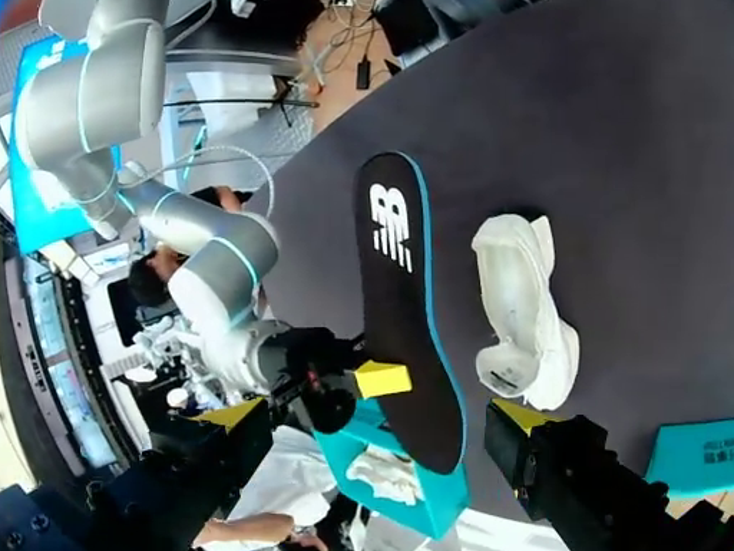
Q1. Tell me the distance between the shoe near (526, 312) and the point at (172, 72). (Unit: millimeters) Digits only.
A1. 2023

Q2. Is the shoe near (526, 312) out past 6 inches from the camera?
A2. yep

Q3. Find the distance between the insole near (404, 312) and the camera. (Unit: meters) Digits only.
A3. 0.203

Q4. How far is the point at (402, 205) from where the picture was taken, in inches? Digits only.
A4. 7.5

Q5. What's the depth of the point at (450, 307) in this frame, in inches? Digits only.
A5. 19.7

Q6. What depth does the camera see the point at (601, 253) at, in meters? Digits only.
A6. 0.304

